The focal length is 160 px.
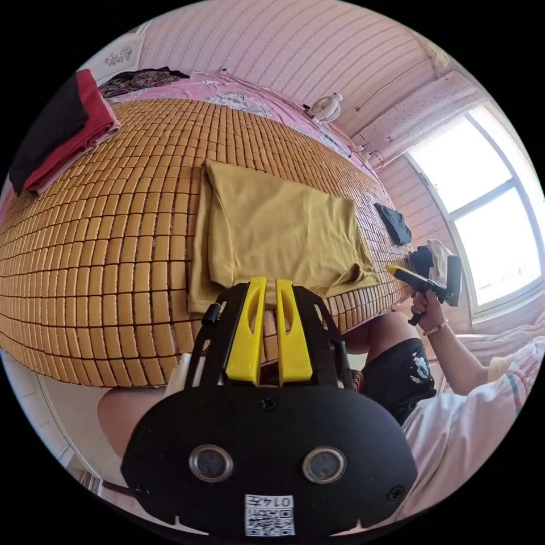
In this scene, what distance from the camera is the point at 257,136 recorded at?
36.7cm

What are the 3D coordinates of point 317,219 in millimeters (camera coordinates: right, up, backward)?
(100, 135, -352)

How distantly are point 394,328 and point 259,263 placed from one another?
439 millimetres

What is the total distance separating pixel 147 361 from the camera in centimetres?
13.4

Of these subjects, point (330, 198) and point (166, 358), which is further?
point (330, 198)

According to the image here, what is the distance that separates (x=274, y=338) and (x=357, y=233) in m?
0.38

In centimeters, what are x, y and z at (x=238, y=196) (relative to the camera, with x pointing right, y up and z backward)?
(-6.5, 14.5, -26.1)

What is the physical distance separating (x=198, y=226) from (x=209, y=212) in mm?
33

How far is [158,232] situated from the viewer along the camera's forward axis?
178 millimetres

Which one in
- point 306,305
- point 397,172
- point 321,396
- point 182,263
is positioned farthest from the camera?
point 397,172

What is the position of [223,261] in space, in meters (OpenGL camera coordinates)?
(-0.066, 0.020, -0.204)

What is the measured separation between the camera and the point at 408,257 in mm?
641

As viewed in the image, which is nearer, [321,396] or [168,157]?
[321,396]

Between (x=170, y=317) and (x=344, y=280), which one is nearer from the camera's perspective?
(x=170, y=317)

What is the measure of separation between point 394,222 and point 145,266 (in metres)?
0.95

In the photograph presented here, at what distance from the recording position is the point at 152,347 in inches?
5.54

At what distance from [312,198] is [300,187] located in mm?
42

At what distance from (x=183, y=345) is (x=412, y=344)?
0.51 m

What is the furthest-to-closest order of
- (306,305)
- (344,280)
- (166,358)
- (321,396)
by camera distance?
(344,280)
(166,358)
(306,305)
(321,396)

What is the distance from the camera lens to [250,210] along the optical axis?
264mm

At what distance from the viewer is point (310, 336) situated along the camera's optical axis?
0.251 ft

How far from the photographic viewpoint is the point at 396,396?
8.63 inches

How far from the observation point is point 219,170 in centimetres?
25.5
